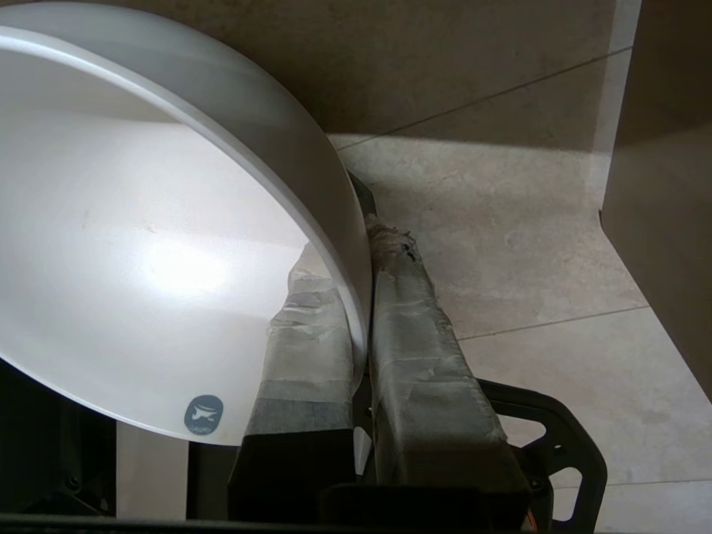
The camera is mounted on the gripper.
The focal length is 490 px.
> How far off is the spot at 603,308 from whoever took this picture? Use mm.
698mm
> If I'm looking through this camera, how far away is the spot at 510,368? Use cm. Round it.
77cm
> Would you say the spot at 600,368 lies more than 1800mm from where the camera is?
no
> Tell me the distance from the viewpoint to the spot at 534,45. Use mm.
572mm
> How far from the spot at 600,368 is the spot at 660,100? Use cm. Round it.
43cm
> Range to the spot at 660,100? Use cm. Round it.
44cm
